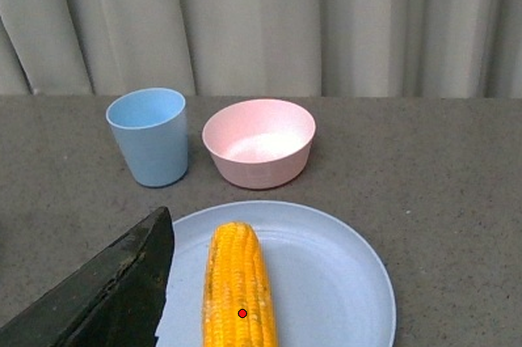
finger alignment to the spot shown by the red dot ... 71mm to the left, 230mm down
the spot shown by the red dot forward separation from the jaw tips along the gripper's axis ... 157mm
